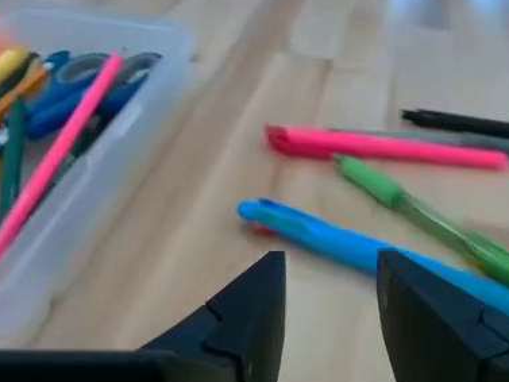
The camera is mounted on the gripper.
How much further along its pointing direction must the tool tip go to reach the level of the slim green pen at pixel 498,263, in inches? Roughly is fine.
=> Approximately 3 in.
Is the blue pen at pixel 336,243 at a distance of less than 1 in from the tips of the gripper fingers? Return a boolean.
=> False
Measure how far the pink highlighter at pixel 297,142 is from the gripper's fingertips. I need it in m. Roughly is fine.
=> The pink highlighter at pixel 297,142 is 0.15 m away.
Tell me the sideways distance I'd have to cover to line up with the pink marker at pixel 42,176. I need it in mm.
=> Looks like 128 mm left.
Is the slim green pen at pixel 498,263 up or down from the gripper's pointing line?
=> For pointing at the slim green pen at pixel 498,263, the required vertical shift in the end effector's frame is down.
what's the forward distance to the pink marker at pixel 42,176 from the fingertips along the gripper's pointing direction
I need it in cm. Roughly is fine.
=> Around 10 cm forward.
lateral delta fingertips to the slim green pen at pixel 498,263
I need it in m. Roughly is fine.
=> 0.08 m right to line up with the slim green pen at pixel 498,263.
